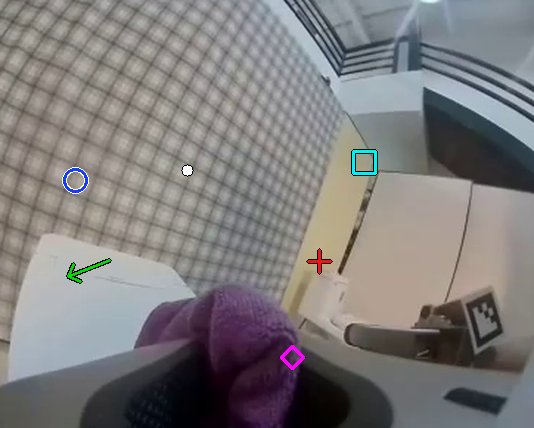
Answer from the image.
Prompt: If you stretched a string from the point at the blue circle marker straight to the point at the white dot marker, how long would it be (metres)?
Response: approx. 0.384 meters

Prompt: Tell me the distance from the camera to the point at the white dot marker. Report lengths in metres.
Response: approx. 0.780 meters

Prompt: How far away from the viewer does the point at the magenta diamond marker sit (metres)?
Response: approx. 0.064 meters

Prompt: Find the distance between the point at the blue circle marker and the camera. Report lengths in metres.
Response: approx. 0.514 meters

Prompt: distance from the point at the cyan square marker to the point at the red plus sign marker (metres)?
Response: approx. 1.060 meters

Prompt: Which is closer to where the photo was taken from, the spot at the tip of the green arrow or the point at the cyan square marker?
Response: the spot at the tip of the green arrow

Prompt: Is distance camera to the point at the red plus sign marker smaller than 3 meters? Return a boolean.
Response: true

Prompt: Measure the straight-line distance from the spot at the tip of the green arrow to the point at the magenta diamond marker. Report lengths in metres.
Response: approx. 0.473 meters

